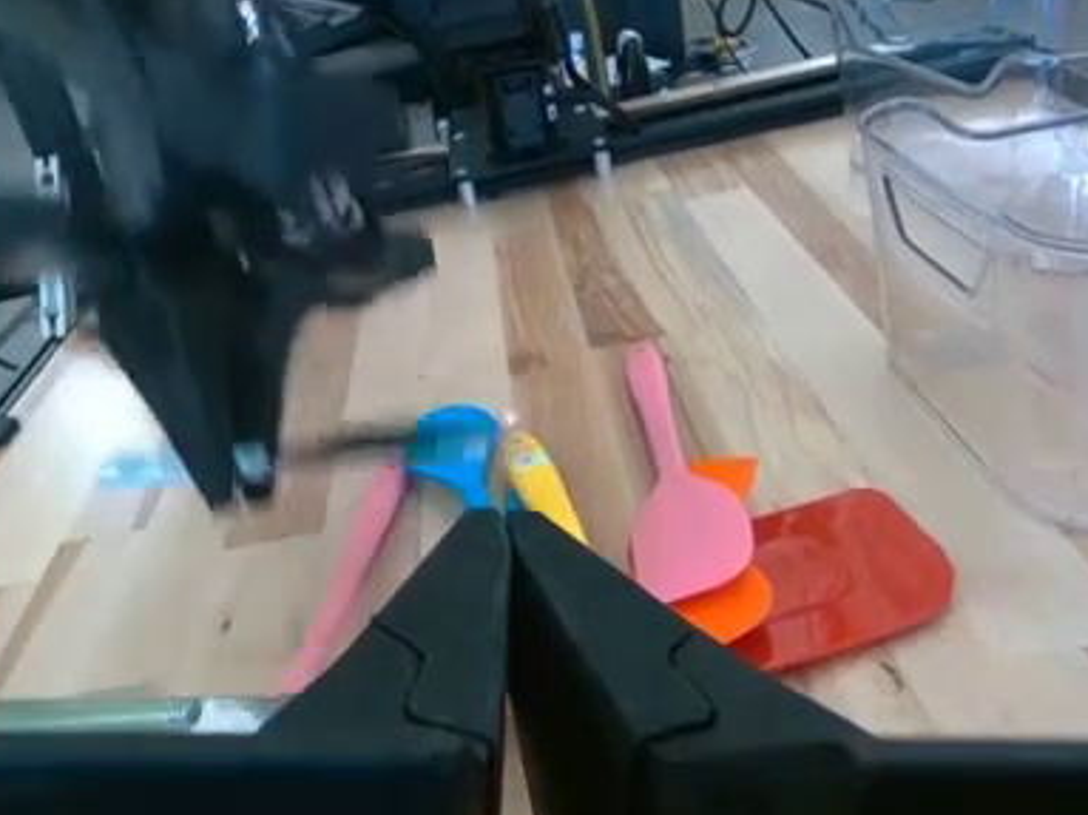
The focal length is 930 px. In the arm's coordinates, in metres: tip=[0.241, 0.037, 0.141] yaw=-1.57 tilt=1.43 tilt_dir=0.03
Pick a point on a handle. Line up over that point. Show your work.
Handle: pixel (376, 512)
Going straight down, the gripper lands: below the image
Offset right in the image ≈ -0.067 m
Offset up in the image ≈ 0.233 m
Image right, in the arm's axes = (cos(yaw), sin(yaw)) = (cos(-1.57), sin(-1.57)) = (0.001, -1.000)
Image up, in the arm's axes = (-sin(yaw), cos(yaw)) = (1.000, 0.001)
Move = offset right * image right + offset up * image up = -0.067 * (0.001, -1.000) + 0.233 * (1.000, 0.001) = (0.233, 0.067) m
Target = tip + move = (0.241, 0.037) + (0.233, 0.067) = (0.474, 0.104) m
Distance to move = sqrt(0.233^2 + 0.067^2) = 0.242 m
Lined up before the move (within 0.02 m)? 0.242 >= 0.02, so no
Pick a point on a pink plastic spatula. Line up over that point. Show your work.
Pink plastic spatula: pixel (691, 526)
Going straight down, the gripper lands: below the image
Offset right in the image ≈ 0.050 m
Offset up in the image ≈ 0.161 m
Image right, in the arm's axes = (cos(yaw), sin(yaw)) = (cos(-1.57), sin(-1.57)) = (0.001, -1.000)
Image up, in the arm's axes = (-sin(yaw), cos(yaw)) = (1.000, 0.001)
Move = offset right * image right + offset up * image up = 0.050 * (0.001, -1.000) + 0.161 * (1.000, 0.001) = (0.161, -0.050) m
Target = tip + move = (0.241, 0.037) + (0.161, -0.050) = (0.402, -0.013) m
Distance to move = sqrt(0.161^2 + (-0.050)^2) = 0.169 m
Lined up before the move (within 0.02 m)? 0.169 >= 0.02, so no
